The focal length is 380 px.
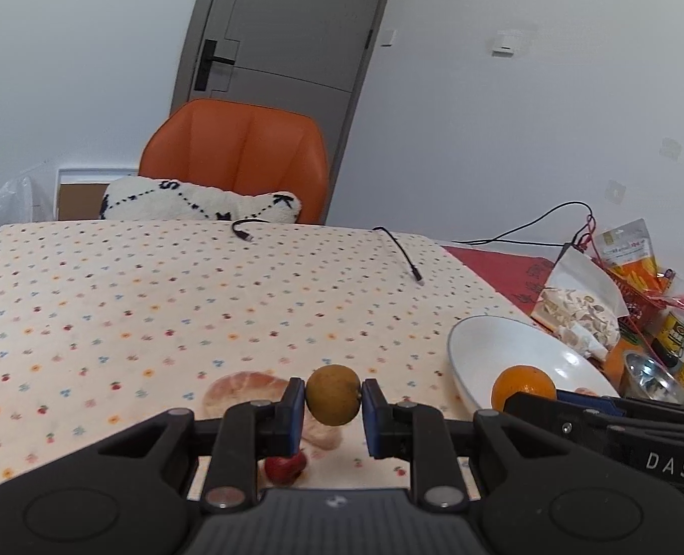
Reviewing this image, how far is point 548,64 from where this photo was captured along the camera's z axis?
860mm

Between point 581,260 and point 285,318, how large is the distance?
400 millimetres

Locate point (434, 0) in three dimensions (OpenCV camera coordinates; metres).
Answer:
(0.392, -1.185, 1.230)

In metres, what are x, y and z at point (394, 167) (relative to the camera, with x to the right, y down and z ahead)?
(0.220, -0.458, 1.505)

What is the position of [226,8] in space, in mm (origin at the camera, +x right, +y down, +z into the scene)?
(-478, -1147, 1224)

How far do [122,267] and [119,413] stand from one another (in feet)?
0.634

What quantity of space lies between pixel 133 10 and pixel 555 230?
5.654 ft

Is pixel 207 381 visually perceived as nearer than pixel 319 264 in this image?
Yes

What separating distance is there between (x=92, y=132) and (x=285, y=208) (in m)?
1.102

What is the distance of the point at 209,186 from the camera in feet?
2.881

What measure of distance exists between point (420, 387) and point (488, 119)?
1.081 meters

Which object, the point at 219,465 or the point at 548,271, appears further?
the point at 548,271

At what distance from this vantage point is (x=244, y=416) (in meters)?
0.094

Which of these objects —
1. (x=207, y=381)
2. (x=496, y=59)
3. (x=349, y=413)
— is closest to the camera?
(x=349, y=413)

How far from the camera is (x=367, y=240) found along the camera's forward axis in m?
0.591

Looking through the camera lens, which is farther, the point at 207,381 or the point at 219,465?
the point at 207,381

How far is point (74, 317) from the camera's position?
24.7cm

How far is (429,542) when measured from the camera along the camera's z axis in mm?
46

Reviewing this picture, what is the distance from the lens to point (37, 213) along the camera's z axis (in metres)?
1.082

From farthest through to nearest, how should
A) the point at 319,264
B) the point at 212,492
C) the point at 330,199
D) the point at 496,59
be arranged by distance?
the point at 330,199
the point at 496,59
the point at 319,264
the point at 212,492

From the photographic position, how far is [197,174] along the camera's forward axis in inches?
33.91

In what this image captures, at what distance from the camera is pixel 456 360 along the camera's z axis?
29.1 cm

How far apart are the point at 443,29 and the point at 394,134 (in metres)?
0.514
